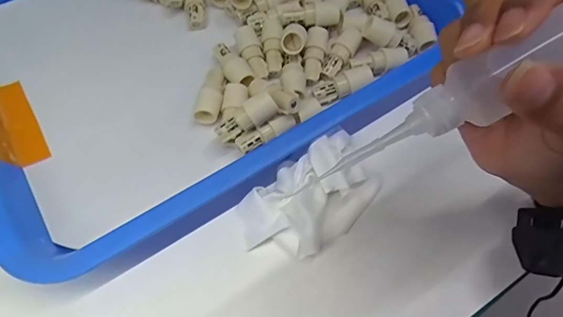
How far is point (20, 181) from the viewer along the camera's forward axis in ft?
0.961

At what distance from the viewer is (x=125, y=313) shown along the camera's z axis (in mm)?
273

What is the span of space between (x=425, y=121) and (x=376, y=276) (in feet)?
0.540

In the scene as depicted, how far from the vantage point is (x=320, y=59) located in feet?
1.145

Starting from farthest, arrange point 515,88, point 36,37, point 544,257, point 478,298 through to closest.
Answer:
point 36,37
point 478,298
point 544,257
point 515,88

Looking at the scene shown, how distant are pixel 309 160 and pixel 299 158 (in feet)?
0.041

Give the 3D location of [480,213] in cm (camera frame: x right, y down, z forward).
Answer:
(16.0, 4.4, 30.3)

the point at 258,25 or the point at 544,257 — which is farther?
the point at 258,25

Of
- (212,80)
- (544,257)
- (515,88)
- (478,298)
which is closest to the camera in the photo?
(515,88)

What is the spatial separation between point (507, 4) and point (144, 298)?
282 millimetres

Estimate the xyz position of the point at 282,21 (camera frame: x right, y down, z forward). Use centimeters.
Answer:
(0.1, -12.8, 35.3)

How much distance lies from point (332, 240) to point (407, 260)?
0.194 ft

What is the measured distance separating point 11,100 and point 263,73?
22.5 centimetres

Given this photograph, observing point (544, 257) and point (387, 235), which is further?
point (387, 235)

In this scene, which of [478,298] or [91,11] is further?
[91,11]

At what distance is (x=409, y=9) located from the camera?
0.376 metres

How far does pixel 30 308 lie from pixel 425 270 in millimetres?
286

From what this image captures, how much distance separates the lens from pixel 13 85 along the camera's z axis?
34.4cm

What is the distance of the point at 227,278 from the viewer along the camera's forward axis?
289 millimetres

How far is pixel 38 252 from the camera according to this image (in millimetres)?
256

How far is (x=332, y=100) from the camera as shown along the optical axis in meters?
0.339

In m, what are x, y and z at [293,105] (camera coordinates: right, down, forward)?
(0.010, -0.043, 0.305)

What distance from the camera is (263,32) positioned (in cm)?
36.2
